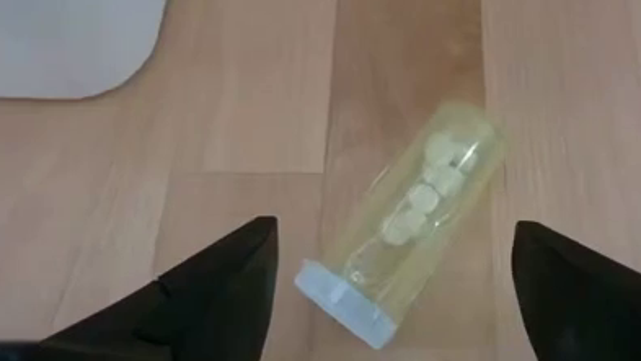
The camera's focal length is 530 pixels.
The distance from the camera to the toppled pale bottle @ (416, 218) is 14.3 centimetres.
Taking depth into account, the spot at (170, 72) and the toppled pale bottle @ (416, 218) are 8.8 centimetres apart.
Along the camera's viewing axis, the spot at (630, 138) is 14.3 centimetres out.
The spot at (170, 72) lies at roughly 16.7 centimetres from the camera.
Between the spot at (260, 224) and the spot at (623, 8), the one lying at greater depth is the spot at (623, 8).
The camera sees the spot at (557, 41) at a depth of 15.4 centimetres.
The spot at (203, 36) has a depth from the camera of 16.9 centimetres.
